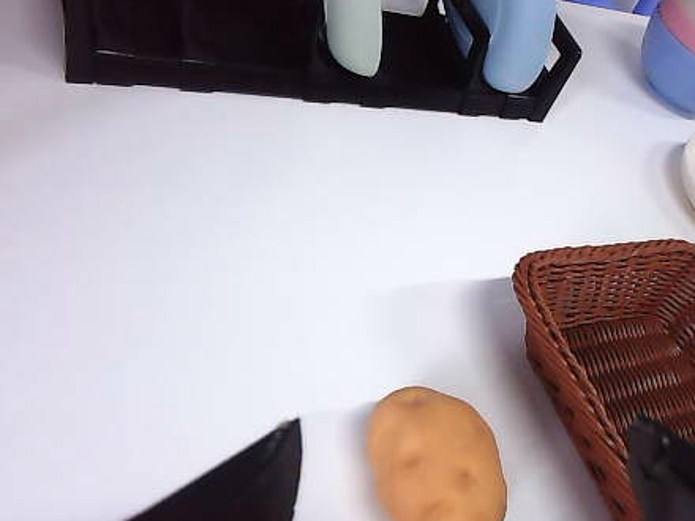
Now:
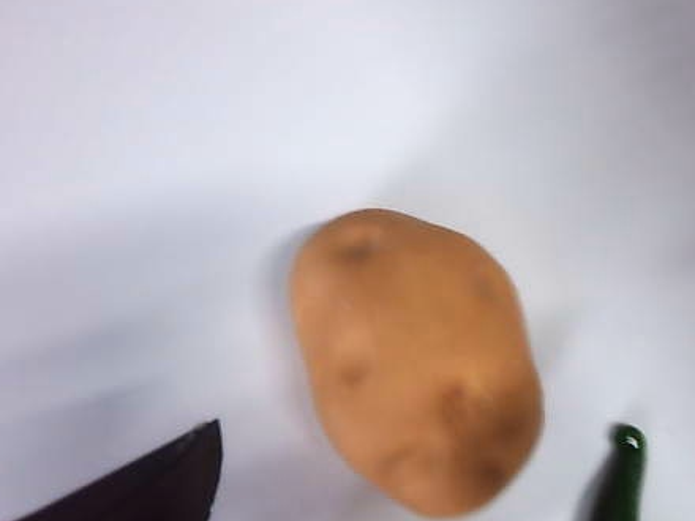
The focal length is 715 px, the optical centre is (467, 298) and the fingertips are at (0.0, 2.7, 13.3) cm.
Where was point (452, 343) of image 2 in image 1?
[465, 449]
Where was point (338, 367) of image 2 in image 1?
[402, 459]
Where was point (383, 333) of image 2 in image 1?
[428, 441]
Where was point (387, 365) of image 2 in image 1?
[430, 457]
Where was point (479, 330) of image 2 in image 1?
[479, 447]
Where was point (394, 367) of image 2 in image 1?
[433, 458]
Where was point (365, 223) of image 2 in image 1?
[417, 391]
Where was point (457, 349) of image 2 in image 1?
[467, 452]
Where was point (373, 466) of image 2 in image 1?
[418, 513]
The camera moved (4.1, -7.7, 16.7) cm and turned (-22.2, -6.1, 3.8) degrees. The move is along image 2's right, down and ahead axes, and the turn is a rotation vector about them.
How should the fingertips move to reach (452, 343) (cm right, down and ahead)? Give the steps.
Same point in image 1: (465, 449)
Lens distortion: small
Without the rotation = (465, 449) rotated by (22.2, 6.1, -3.8) degrees = (543, 166)
Shift in y = 166 − 343 = -177 px
Pixels from centre = 166 − 298 = -132 px
Depth = (focal length × move down − pixels from centre × move ahead) ÷ shift = (715 × (-7.7) − (-132) × 16.7) ÷ (-177) = (-5505.5 − (-2204.4)) ÷ (-177) = -3301.1 ÷ (-177) = 18.7 cm
Right of the camera = (x − centre x) × depth ÷ focal length = (452 − 467) × 18.7 ÷ 715 = -0.4 cm
Down from the camera = (y − centre y) × depth ÷ focal length = (343 − 298) × 18.7 ÷ 715 = 1.2 cm
Offset = (right, down, depth) − fingertips = (-0.4, 1.2, 18.7) − (0.0, 2.7, 13.3) = (-0.4, -1.5, 5.4) cm
Between the fingers? no
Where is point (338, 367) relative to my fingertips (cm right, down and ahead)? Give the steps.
Same point in image 1: (402, 459)
Lens distortion: small
Without the rotation = (402, 459) rotated by (22.2, 6.1, -3.8) degrees = (481, 179)
Shift in y = 179 − 367 = -188 px
Pixels from centre = 179 − 298 = -119 px
Depth = (focal length × move down − pixels from centre × move ahead) ÷ shift = (715 × (-7.7) − (-119) × 16.7) ÷ (-188) = (-5505.5 − (-1987.3)) ÷ (-188) = -3518.2 ÷ (-188) = 18.7 cm
Right of the camera = (x − centre x) × depth ÷ focal length = (338 − 467) × 18.7 ÷ 715 = -3.4 cm
Down from the camera = (y − centre y) × depth ÷ focal length = (367 − 298) × 18.7 ÷ 715 = 1.8 cm
Offset = (right, down, depth) − fingertips = (-3.4, 1.8, 18.7) − (0.0, 2.7, 13.3) = (-3.4, -0.9, 5.4) cm
Between the fingers? no
